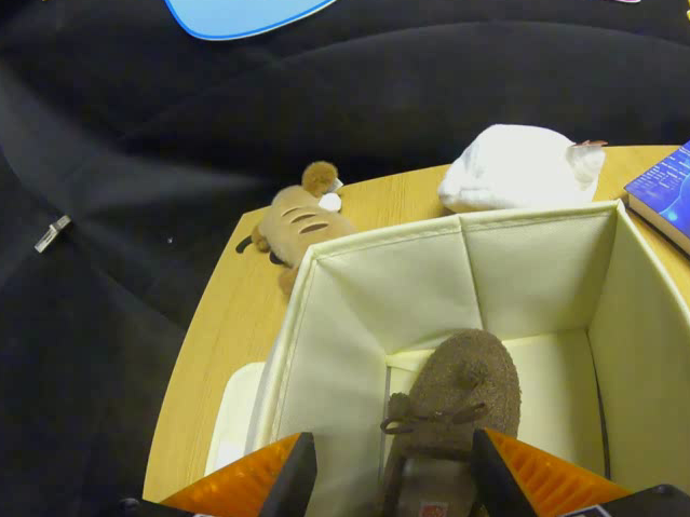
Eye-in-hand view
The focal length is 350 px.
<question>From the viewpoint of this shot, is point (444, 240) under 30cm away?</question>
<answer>yes</answer>
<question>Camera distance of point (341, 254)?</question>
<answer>approx. 21.6cm</answer>
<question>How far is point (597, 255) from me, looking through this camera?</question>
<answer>approx. 18.1cm</answer>
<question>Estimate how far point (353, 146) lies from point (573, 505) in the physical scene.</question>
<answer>approx. 59.8cm</answer>
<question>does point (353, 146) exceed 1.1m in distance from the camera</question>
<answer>no</answer>
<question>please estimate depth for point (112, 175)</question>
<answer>approx. 62.7cm</answer>
